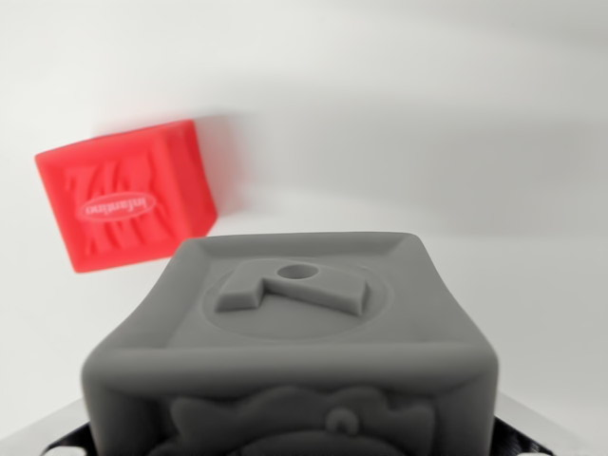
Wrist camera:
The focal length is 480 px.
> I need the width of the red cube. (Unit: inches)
To fit around the red cube, the fingers should spread 2.7 inches.
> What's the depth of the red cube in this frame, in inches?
The distance from the camera to the red cube comes out to 7.9 inches.
